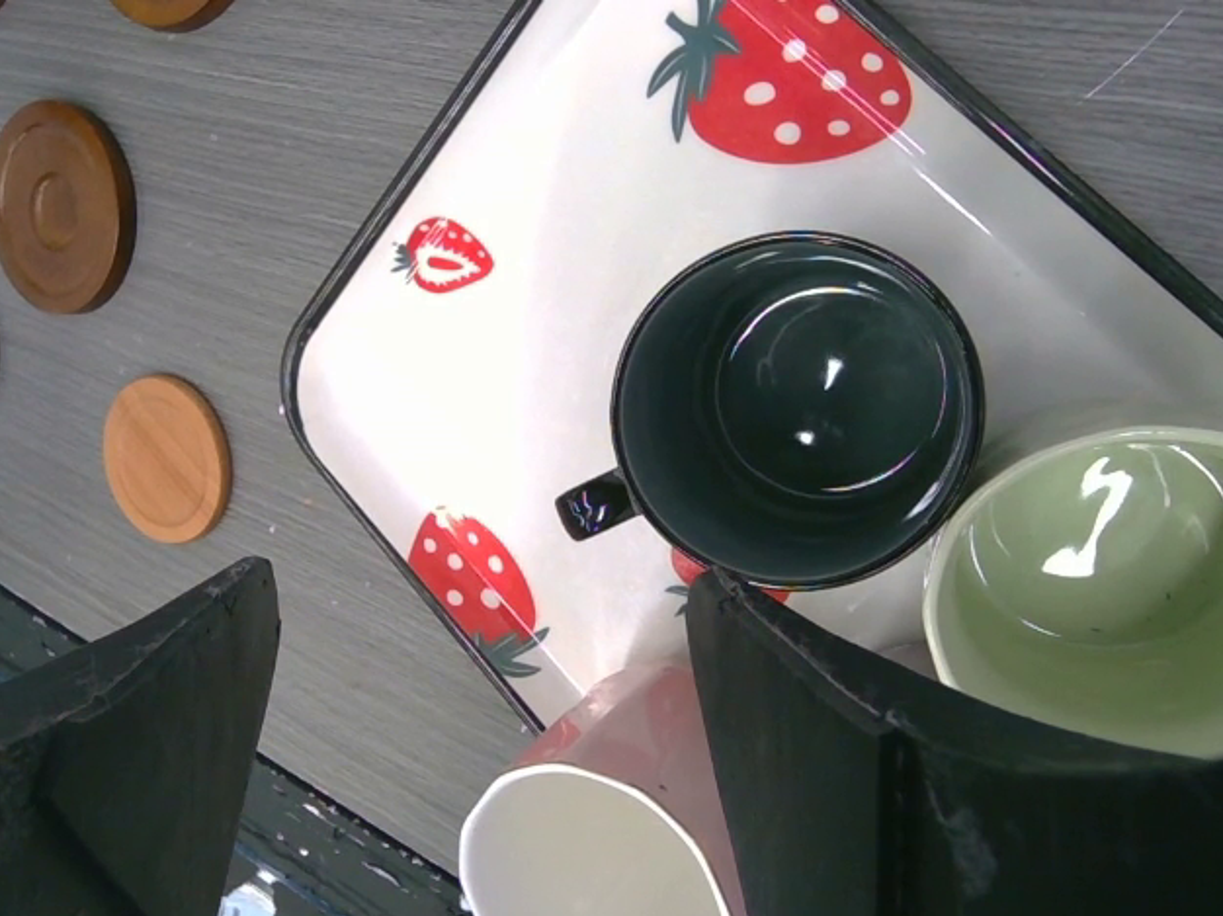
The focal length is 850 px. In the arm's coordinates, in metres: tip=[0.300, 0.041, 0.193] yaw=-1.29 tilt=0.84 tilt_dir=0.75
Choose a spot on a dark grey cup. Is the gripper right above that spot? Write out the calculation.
Dark grey cup: at (798, 391)
Where the gripper would land: (642, 499)
Error right in the image: about 0.030 m
Error up in the image: about 0.027 m
Image right, in the arm's axes = (cos(yaw), sin(yaw)) = (cos(-1.29), sin(-1.29)) = (0.277, -0.961)
Image up, in the arm's axes = (-sin(yaw), cos(yaw)) = (0.961, 0.277)
Move = error right * image right + error up * image up = 0.030 * (0.277, -0.961) + 0.027 * (0.961, 0.277) = (0.034, -0.021) m
New position = tip + move = (0.300, 0.041) + (0.034, -0.021) = (0.334, 0.020) m
Length of the move = sqrt(0.034^2 + (-0.021)^2) = 0.040 m
Lined up (within 0.02 m)? 0.040 >= 0.02, so no
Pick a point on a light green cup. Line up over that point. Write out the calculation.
Light green cup: at (1132, 600)
Where the gripper would land: (642, 499)
Error right in the image: about 0.128 m
Error up in the image: about -0.033 m
Image right, in the arm's axes = (cos(yaw), sin(yaw)) = (cos(-1.29), sin(-1.29)) = (0.277, -0.961)
Image up, in the arm's axes = (-sin(yaw), cos(yaw)) = (0.961, 0.277)
Move = error right * image right + error up * image up = 0.128 * (0.277, -0.961) + (-0.033) * (0.961, 0.277) = (0.004, -0.132) m
New position = tip + move = (0.300, 0.041) + (0.004, -0.132) = (0.304, -0.091) m
Length of the move = sqrt(0.004^2 + (-0.132)^2) = 0.132 m
Already lined up (within 0.02 m)? 0.132 >= 0.02, so no
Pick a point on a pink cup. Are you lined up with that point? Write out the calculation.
Pink cup: at (596, 844)
Where the gripper would land: (642, 499)
Error right in the image: about -0.010 m
Error up in the image: about -0.103 m
Image right, in the arm's axes = (cos(yaw), sin(yaw)) = (cos(-1.29), sin(-1.29)) = (0.277, -0.961)
Image up, in the arm's axes = (-sin(yaw), cos(yaw)) = (0.961, 0.277)
Move = error right * image right + error up * image up = -0.010 * (0.277, -0.961) + (-0.103) * (0.961, 0.277) = (-0.102, -0.019) m
New position = tip + move = (0.300, 0.041) + (-0.102, -0.019) = (0.198, 0.022) m
Length of the move = sqrt((-0.102)^2 + (-0.019)^2) = 0.104 m
Lined up (within 0.02 m)? 0.104 >= 0.02, so no
